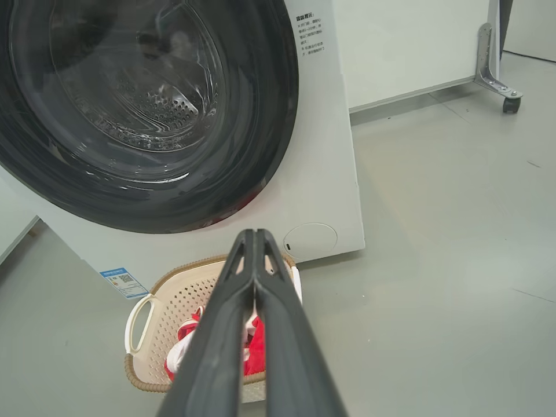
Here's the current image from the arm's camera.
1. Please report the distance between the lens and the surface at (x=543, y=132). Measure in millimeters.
Roughly 817 mm.
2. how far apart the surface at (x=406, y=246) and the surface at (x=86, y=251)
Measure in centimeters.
Roughly 70.8 cm.
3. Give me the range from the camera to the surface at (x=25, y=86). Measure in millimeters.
Roughly 412 mm.
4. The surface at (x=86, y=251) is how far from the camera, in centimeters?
Roughly 58.8 cm.
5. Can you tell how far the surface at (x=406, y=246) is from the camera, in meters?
Roughly 0.644 m.
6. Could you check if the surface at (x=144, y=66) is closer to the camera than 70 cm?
Yes.
